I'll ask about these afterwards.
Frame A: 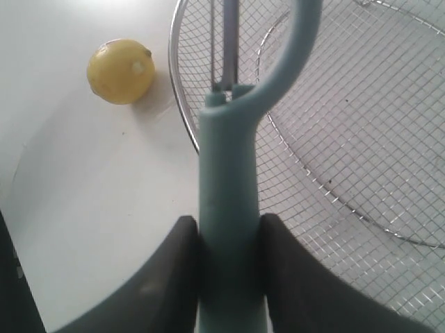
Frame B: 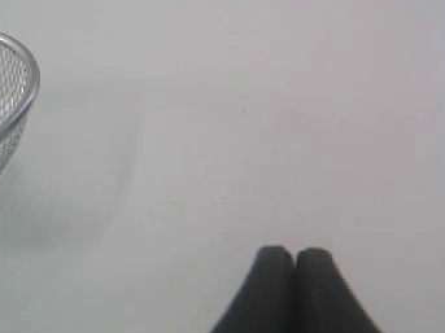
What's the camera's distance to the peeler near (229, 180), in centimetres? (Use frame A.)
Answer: around 11.0 centimetres
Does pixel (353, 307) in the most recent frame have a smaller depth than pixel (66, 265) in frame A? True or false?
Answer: true
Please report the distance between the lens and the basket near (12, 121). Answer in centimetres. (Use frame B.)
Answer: around 34.6 centimetres
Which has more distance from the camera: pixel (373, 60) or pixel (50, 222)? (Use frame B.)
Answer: pixel (373, 60)
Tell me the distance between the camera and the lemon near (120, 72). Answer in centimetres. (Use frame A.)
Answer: around 31.0 centimetres
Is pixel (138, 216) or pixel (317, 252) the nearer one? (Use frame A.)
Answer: pixel (317, 252)
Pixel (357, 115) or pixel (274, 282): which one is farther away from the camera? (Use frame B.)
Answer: pixel (357, 115)
